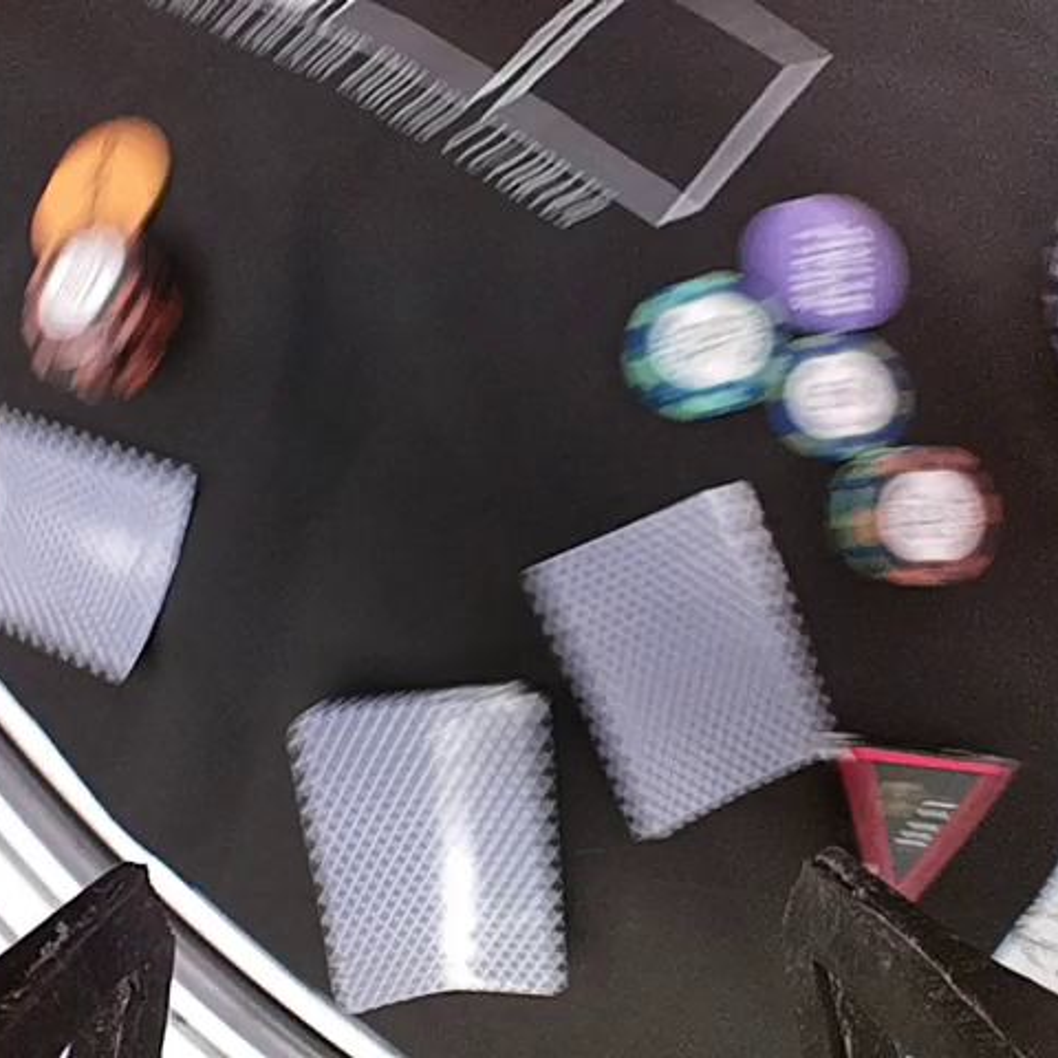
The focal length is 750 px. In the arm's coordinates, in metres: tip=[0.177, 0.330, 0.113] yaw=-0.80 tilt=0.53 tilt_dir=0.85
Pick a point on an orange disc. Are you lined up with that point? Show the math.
Orange disc: pixel (109, 177)
Where the gripper would land: (492, 762)
Error right in the image ≈ -0.127 m
Error up in the image ≈ 0.186 m
Image right, in the arm's axes = (cos(yaw), sin(yaw)) = (cos(-0.80), sin(-0.80)) = (0.697, -0.717)
Image up, in the arm's axes = (-sin(yaw), cos(yaw)) = (0.717, 0.697)
Move = error right × image right + error up × image up = -0.127 × (0.697, -0.717) + 0.186 × (0.717, 0.697) = (0.045, 0.221) m
New position = tip + move = (0.177, 0.330) + (0.045, 0.221) = (0.222, 0.551) m
Distance to move = √(0.045² + 0.221²) = 0.226 m
Lined up (within 0.02 m)? 0.226 ≥ 0.02, so no
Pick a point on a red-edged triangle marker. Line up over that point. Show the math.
Red-edged triangle marker: pixel (918, 803)
Where the gripper would land: (492, 762)
Error right in the image ≈ 0.126 m
Error up in the image ≈ -0.025 m
Image right, in the arm's axes = (cos(yaw), sin(yaw)) = (cos(-0.80), sin(-0.80)) = (0.697, -0.717)
Image up, in the arm's axes = (-sin(yaw), cos(yaw)) = (0.717, 0.697)
Move = error right × image right + error up × image up = 0.126 × (0.697, -0.717) + (-0.025) × (0.717, 0.697) = (0.070, -0.108) m
New position = tip + move = (0.177, 0.330) + (0.070, -0.108) = (0.247, 0.222) m
Distance to move = √(0.070² + (-0.108)²) = 0.129 m
Lined up before the move (within 0.02 m)? 0.129 ≥ 0.02, so no
